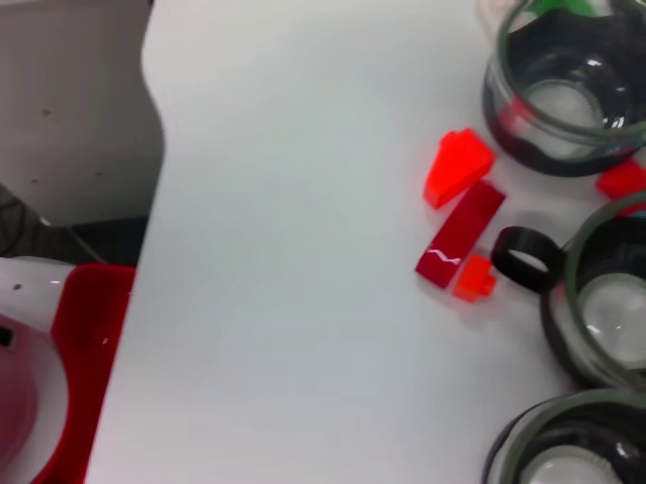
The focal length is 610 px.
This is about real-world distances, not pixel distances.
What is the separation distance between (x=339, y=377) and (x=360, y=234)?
0.207ft

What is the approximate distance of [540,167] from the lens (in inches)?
10.23

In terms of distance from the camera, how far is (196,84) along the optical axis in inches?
11.80

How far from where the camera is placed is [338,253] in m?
0.269

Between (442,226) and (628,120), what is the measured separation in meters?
0.093

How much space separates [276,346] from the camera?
0.258 meters

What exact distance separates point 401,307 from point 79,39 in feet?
1.779

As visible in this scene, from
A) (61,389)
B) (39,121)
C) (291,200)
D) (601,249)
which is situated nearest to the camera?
(601,249)

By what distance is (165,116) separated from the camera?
29.6cm

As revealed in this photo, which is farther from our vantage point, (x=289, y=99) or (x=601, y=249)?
(x=289, y=99)

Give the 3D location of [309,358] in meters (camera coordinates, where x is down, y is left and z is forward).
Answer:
(0.048, 0.008, 0.256)

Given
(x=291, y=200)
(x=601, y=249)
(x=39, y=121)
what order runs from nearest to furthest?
(x=601, y=249), (x=291, y=200), (x=39, y=121)

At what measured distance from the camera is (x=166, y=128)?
29.4cm

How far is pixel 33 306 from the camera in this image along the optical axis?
798 mm

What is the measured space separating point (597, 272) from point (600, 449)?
0.229 feet

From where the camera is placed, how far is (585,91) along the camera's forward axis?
11.10 inches

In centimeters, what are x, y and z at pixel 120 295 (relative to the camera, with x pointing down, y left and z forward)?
(6.4, 25.9, 76.3)

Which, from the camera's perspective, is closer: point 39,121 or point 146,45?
point 146,45

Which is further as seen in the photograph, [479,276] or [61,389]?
[61,389]

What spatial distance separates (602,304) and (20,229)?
1.096 meters

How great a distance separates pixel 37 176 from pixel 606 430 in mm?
879

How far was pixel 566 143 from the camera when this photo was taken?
0.773ft

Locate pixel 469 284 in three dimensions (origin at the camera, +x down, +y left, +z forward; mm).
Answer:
(17, -58, 251)
